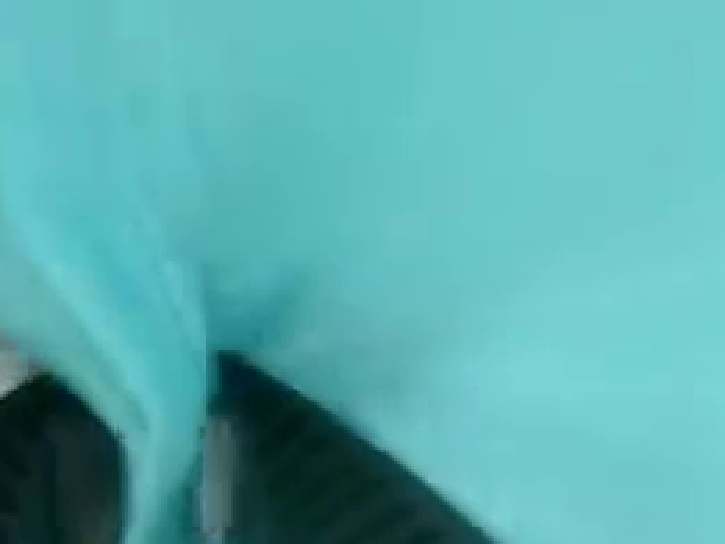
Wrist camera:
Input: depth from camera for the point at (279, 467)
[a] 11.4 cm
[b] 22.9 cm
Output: a
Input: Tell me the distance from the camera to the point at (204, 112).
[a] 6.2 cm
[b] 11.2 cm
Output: b
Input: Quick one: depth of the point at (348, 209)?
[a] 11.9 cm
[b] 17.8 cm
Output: a
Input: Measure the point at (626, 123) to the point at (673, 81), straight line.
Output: 0.5 cm
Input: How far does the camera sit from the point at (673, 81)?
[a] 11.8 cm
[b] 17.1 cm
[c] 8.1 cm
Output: a
